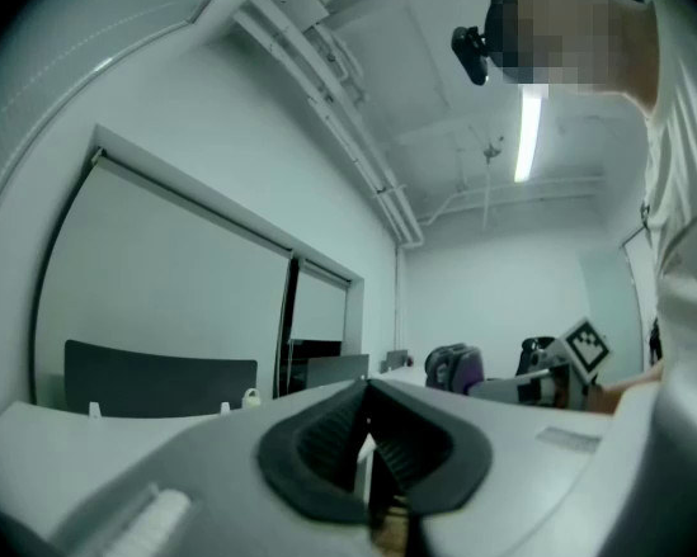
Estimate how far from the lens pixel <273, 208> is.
111.5 centimetres.
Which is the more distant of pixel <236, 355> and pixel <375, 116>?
Pixel <375, 116>.
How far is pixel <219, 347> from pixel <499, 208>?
402.4 centimetres.
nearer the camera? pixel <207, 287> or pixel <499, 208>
Pixel <207, 287>.
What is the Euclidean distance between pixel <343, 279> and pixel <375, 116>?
194.0 centimetres.
